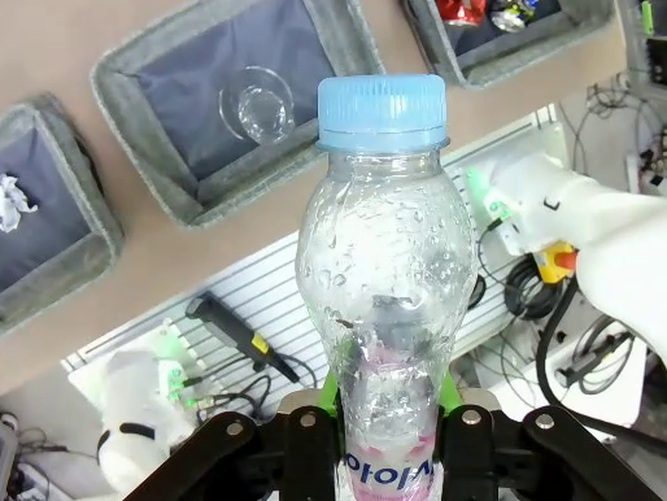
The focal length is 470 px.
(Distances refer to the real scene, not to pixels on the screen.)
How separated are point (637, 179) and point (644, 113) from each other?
0.317m

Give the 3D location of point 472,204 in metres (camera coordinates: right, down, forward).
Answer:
(0.258, -0.085, 0.845)

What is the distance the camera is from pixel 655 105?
5.839 ft

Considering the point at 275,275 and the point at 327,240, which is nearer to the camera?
the point at 327,240

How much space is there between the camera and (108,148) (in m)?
0.519

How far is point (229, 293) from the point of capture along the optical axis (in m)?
0.807

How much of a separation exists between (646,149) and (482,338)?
1.583m

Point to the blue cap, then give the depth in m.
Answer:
(383,116), 0.093 m

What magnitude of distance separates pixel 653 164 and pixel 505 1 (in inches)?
71.92

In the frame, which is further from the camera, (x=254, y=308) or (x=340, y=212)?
(x=254, y=308)

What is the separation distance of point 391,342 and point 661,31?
6.290 ft

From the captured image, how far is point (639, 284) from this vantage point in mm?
498

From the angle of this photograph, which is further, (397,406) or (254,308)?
(254,308)

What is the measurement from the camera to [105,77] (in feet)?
1.473

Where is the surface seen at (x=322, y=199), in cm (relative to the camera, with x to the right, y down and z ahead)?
(-0.3, -1.1, 10.5)

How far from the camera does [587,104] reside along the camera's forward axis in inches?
65.77

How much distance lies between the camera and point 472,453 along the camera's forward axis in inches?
3.76

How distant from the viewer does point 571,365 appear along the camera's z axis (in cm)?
95.7
